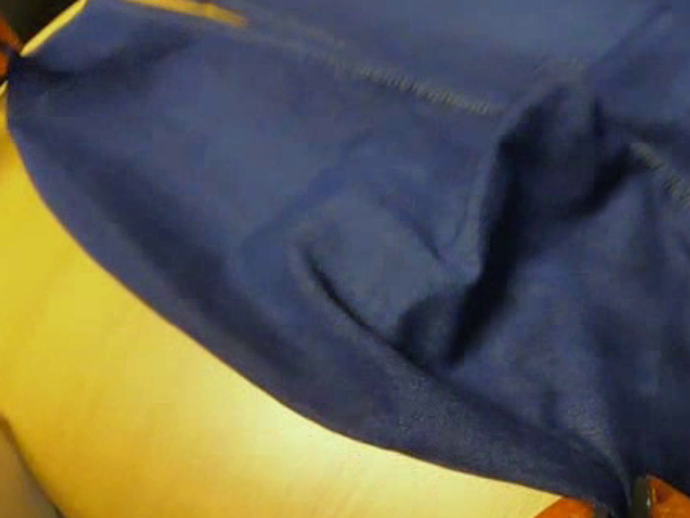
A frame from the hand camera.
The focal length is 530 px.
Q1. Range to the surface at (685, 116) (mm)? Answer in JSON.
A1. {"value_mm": 193}

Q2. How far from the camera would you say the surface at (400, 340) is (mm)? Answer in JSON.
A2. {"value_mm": 186}

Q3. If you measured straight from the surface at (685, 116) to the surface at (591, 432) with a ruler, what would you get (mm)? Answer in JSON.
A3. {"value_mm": 169}

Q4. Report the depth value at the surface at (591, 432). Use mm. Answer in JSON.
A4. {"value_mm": 146}

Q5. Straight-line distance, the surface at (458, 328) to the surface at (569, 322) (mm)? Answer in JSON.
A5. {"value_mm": 40}

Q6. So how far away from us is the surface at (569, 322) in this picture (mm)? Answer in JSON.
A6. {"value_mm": 169}

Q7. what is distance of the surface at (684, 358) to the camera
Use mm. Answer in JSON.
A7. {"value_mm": 149}

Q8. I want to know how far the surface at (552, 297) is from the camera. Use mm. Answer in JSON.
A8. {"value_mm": 175}

